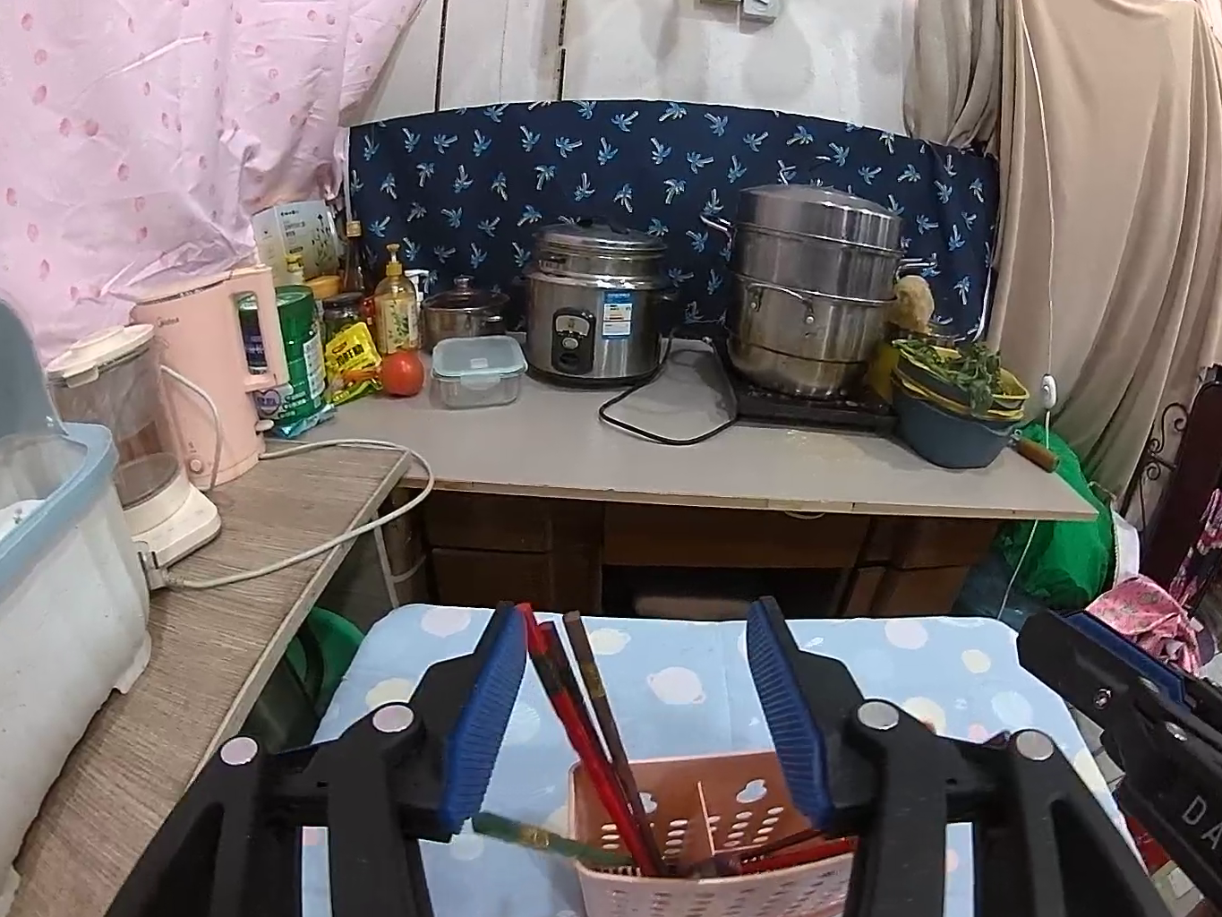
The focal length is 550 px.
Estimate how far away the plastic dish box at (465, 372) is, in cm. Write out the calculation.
Physical span ≈ 14.3 cm
Edge pixels: (432, 372), (525, 372)
Span in pixels = 525 - 432 = 93 px
Depth = focal length · physical span / span in pixels = 550 · 14.3 / 93 = 84.6 cm
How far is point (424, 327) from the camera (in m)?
1.014
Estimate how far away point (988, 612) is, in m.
0.939
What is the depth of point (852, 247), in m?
0.702
